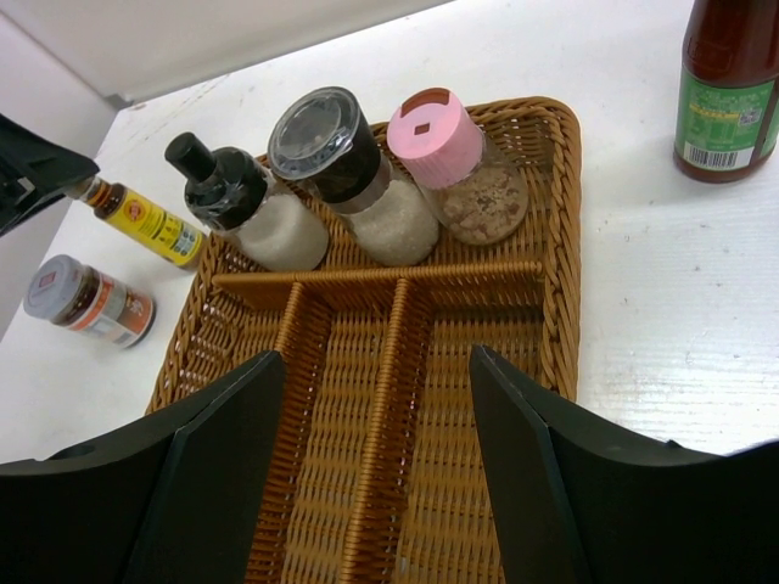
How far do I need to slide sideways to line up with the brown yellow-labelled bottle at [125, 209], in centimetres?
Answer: left 22.6 centimetres
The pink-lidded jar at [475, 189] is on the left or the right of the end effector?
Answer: right
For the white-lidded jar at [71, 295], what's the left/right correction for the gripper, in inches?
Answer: left 10.9 inches
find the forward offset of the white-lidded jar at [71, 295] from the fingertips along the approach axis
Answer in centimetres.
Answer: 19.0 centimetres
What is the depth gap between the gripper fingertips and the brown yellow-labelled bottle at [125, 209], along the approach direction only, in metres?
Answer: 0.246 metres
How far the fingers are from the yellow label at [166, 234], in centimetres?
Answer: 37.3 centimetres
